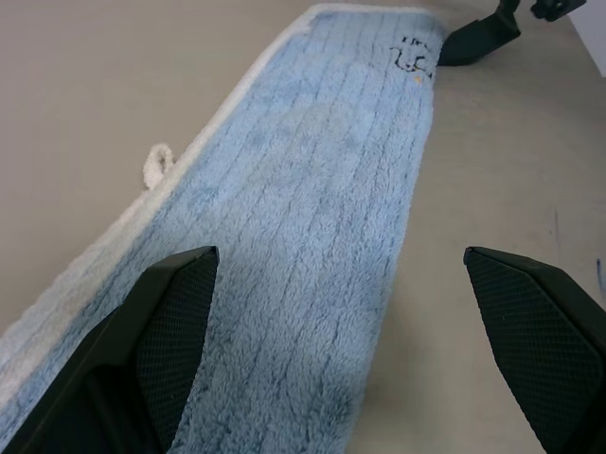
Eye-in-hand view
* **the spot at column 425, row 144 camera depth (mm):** 197
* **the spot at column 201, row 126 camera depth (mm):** 188
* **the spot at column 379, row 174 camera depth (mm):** 172
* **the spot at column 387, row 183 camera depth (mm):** 170
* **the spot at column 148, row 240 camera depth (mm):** 140
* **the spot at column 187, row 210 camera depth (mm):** 149
